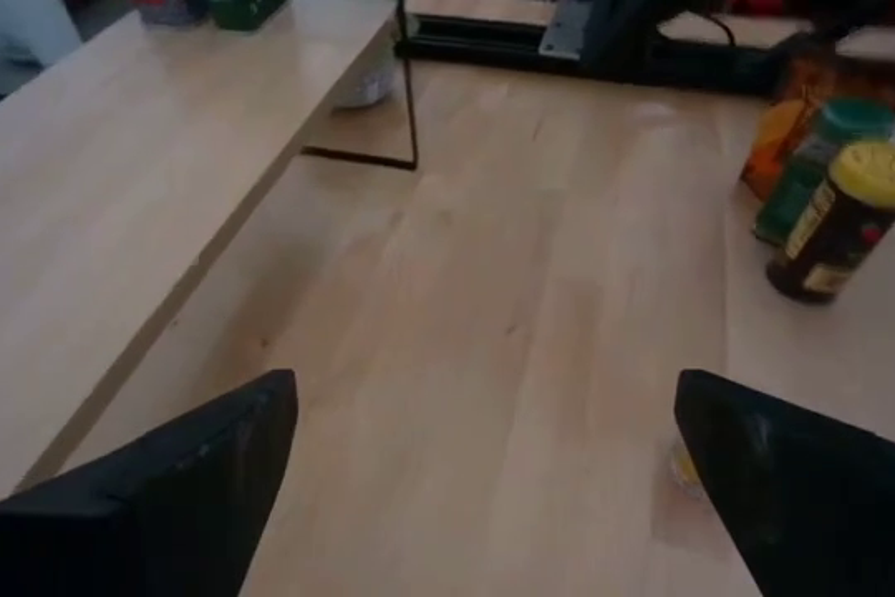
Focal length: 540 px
> The gripper needs to line up with the yellow-lidded jar located at x=839, y=219; what side-to-side move does that take?
0.241 m right
> For alignment with the green-lidded jar located at x=822, y=141, how should the TCP move across and up or down in its own frame?
0.246 m right / 0.036 m up
> how far ahead of the gripper tips is the green-lidded jar located at x=822, y=141 along its axis
0.277 m
> Does the TCP fall short of the yellow-lidded jar located at x=839, y=219 after 0.1 m along its heading? Reply YES or NO.
YES
